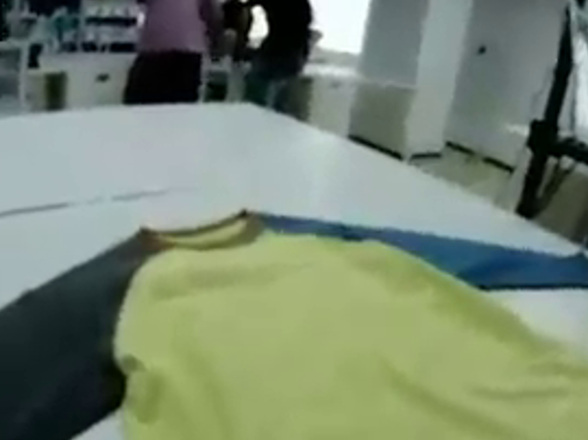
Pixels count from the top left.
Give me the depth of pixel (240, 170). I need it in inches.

The depth is 27.3 in.

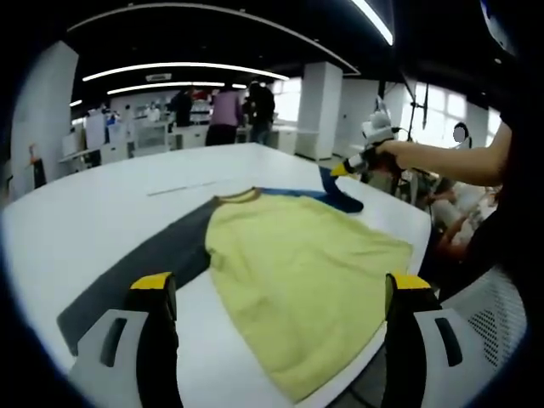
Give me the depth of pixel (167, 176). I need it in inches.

The depth is 21.7 in.

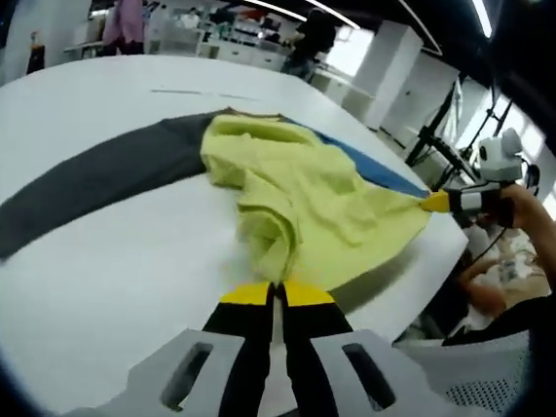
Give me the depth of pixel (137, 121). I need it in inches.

The depth is 10.5 in.

